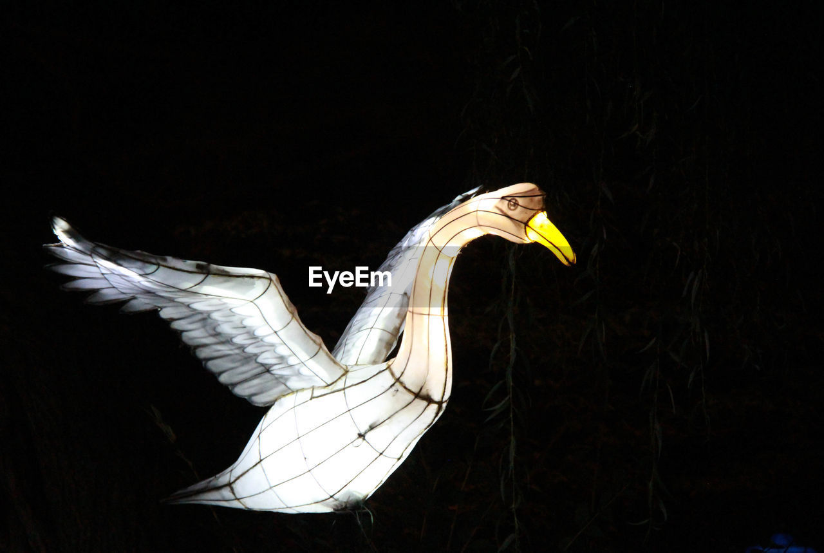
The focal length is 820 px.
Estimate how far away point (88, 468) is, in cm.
284.4
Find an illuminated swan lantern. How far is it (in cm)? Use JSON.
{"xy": [297, 368], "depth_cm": 278.2}
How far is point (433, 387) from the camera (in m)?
2.730
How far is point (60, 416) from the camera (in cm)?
281.8
